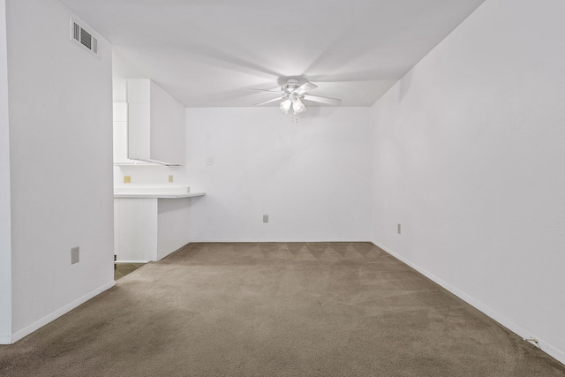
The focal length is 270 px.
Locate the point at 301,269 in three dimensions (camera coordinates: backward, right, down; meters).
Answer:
(-2.99, 0.21, 0.90)

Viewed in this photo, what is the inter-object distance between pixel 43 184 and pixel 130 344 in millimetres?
1176

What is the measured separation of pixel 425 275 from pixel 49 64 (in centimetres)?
360

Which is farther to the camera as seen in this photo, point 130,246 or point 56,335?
point 130,246

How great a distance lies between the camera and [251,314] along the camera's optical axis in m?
1.90

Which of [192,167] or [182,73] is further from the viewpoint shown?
[192,167]

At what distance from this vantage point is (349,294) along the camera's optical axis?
228 centimetres

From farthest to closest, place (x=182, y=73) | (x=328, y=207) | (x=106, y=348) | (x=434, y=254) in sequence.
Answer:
(x=328, y=207) > (x=182, y=73) > (x=434, y=254) > (x=106, y=348)

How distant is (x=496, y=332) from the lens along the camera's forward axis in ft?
5.48

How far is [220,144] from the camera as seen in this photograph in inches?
178

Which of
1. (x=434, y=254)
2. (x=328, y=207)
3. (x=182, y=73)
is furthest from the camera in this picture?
(x=328, y=207)

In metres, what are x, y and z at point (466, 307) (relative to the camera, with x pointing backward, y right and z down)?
(-2.02, 1.38, 0.89)

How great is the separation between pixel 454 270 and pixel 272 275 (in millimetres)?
1647

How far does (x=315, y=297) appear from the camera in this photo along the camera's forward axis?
2.20 meters

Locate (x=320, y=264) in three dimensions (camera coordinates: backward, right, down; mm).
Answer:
(-3205, 457, 903)

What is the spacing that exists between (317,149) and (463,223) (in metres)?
2.68

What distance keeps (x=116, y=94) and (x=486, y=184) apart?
433cm

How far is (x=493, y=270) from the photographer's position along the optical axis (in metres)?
1.85

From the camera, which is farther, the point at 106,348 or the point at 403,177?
the point at 403,177

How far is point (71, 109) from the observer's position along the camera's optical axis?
201 centimetres

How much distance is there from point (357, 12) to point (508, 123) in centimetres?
131

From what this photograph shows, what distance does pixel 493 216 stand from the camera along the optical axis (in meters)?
1.86

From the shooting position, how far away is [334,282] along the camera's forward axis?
8.49ft
